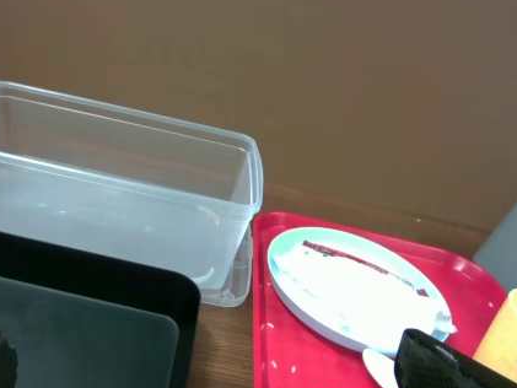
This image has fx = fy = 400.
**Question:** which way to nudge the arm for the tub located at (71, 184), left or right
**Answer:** To center on the tub, the arm must translate left.

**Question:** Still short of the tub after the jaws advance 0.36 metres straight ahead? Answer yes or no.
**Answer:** No.

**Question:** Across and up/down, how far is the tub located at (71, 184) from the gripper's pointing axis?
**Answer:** The sideways and vertical offset from the gripper's axis to the tub located at (71, 184) is 0.105 metres left and 0.049 metres down.

